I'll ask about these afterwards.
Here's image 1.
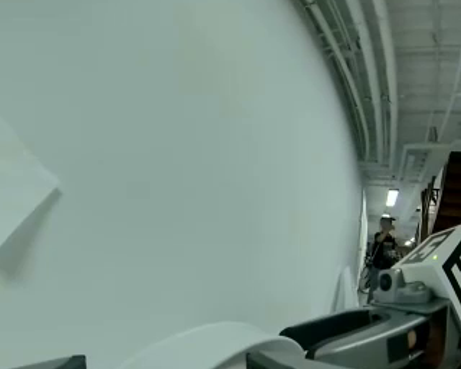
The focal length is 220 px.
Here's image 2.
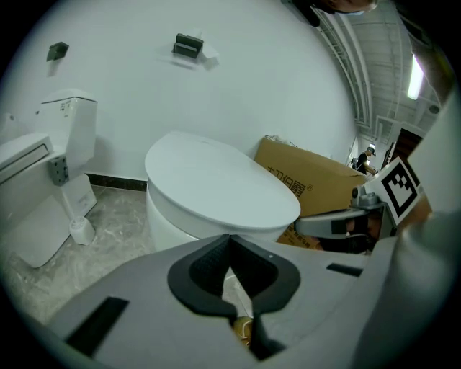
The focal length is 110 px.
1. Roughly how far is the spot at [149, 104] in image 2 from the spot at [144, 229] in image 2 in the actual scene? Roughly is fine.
roughly 29 in
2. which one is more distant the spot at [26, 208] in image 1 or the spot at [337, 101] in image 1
the spot at [337, 101] in image 1
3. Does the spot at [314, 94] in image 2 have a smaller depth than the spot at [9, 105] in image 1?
no
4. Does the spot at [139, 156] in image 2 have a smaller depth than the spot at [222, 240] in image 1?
no
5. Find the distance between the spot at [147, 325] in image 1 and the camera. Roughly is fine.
roughly 11 in
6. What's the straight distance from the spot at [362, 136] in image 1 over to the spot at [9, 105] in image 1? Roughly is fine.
roughly 143 in
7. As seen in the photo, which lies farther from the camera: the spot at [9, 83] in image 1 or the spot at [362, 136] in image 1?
the spot at [362, 136] in image 1
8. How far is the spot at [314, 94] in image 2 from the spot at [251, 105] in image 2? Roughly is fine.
roughly 39 in
